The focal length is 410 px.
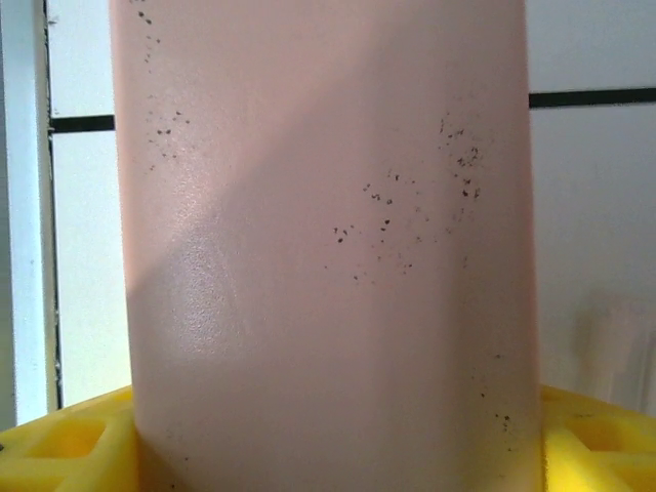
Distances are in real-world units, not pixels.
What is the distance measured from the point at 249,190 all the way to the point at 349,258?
0.71 inches

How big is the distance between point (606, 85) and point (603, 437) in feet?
0.25

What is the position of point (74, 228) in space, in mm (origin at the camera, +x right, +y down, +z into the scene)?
(-64, -6, 102)

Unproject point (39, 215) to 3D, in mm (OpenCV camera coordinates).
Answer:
(-73, -9, 101)

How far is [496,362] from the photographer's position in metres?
0.06

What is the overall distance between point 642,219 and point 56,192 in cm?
14.1

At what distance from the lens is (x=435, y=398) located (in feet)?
0.20

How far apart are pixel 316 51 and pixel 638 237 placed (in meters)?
0.09

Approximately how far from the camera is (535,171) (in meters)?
0.09

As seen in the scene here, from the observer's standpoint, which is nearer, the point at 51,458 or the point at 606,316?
the point at 51,458

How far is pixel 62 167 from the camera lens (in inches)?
4.00

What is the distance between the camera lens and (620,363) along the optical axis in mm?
93

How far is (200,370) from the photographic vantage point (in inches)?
2.44

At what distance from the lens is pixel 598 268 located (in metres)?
0.09

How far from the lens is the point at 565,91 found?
0.09 metres

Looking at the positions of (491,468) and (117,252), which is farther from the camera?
(117,252)

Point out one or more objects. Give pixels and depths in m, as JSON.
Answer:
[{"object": "pink case", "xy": [328, 236], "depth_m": 0.060}, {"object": "white tiled table", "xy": [595, 205], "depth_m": 0.093}, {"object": "pale upright strip", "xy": [21, 205], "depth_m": 0.101}]

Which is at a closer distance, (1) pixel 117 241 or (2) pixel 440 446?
(2) pixel 440 446
